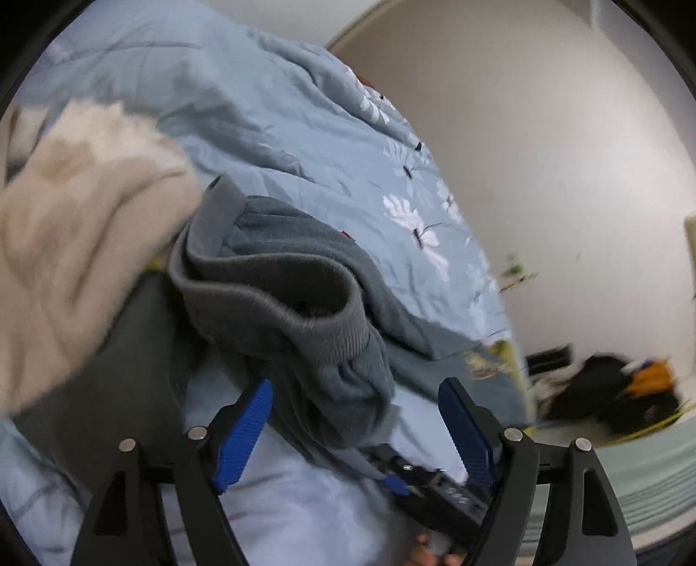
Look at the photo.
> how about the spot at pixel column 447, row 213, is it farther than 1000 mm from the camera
nope
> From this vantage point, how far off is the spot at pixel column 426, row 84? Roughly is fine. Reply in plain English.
Depth: 1544 mm.
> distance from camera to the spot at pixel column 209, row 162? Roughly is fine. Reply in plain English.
Estimated at 287 mm.
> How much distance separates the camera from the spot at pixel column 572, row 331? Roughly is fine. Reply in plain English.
It's roughly 1507 mm from the lens.
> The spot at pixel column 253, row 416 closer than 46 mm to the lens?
nope
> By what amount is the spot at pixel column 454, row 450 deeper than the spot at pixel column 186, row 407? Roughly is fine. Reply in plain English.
The spot at pixel column 454, row 450 is farther by 185 mm.
